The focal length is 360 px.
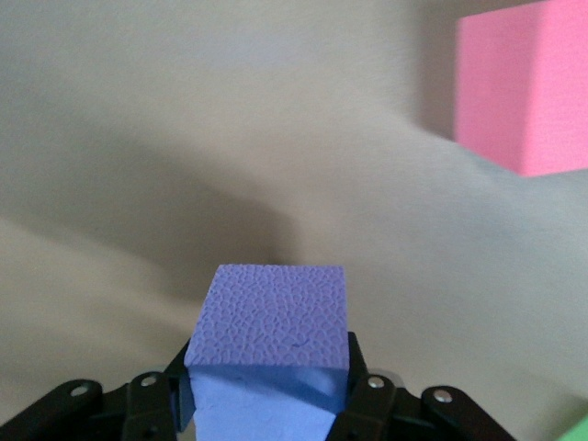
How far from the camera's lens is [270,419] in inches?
5.13

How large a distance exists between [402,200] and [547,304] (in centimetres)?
12.9

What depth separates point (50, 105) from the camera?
0.175m

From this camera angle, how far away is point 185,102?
17.5 centimetres

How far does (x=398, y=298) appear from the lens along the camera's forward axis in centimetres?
22.9

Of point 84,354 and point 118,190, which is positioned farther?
point 84,354

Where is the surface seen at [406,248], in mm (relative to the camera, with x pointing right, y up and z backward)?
(66, -14, -213)

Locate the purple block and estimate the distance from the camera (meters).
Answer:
(272, 313), 0.138 meters

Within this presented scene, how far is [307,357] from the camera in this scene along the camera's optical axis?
0.121 metres

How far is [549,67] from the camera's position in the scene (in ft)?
0.394

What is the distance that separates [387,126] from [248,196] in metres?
0.082

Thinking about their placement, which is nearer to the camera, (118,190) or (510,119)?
(510,119)

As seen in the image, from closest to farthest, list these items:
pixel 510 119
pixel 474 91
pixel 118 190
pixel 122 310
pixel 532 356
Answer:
pixel 510 119, pixel 474 91, pixel 118 190, pixel 122 310, pixel 532 356

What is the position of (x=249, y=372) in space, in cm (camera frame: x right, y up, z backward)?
(-1.6, -5.1, -12.1)

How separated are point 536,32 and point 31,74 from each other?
0.215m

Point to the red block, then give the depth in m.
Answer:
(524, 87), 0.135 m

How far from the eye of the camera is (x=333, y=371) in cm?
11.8

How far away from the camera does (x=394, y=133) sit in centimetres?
18.4

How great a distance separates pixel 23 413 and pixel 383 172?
0.174m
